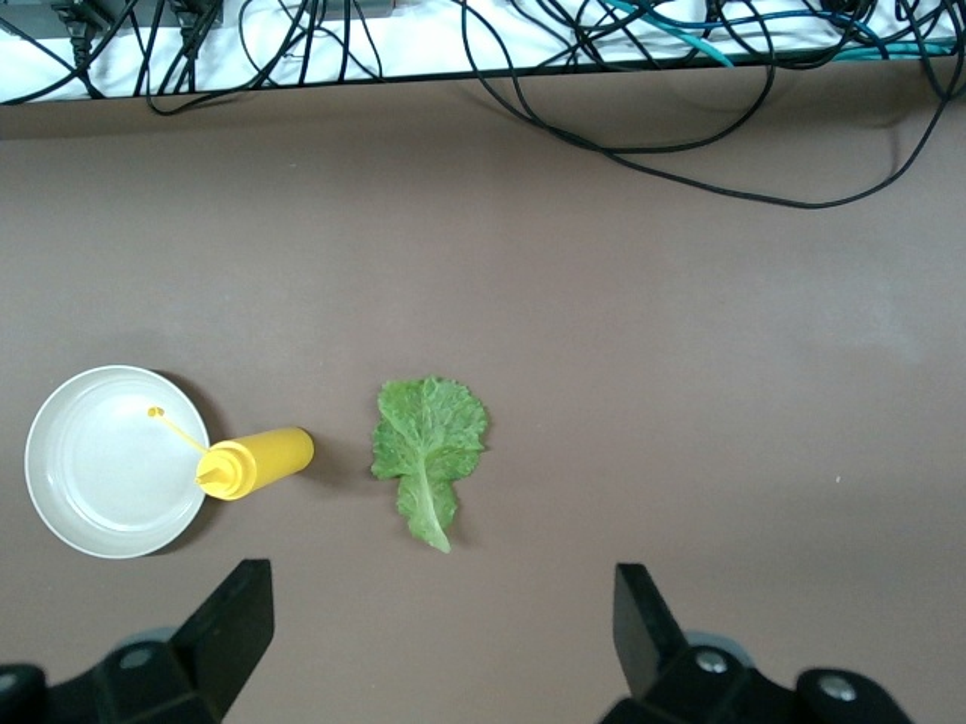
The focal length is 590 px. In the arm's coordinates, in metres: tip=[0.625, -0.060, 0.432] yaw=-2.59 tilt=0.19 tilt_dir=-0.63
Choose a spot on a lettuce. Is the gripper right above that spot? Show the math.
Lettuce: at (429, 453)
Spot straight below the gripper: (503, 448)
Error right in the picture ≈ -0.073 m
Error up in the picture ≈ -0.002 m
Picture right, in the arm's axes = (cos(yaw), sin(yaw)) = (cos(-2.59), sin(-2.59)) = (-0.852, -0.524)
Picture up, in the arm's axes = (-sin(yaw), cos(yaw)) = (0.524, -0.852)
Move = error right × picture right + error up × picture up = -0.073 × (-0.852, -0.524) + (-0.002) × (0.524, -0.852) = (0.061, 0.040) m
Target = tip + move = (0.625, -0.060) + (0.061, 0.040) = (0.686, -0.020) m
Distance to move = √(0.061² + 0.040²) = 0.073 m
Lined up (within 0.02 m)? 0.073 ≥ 0.02, so no
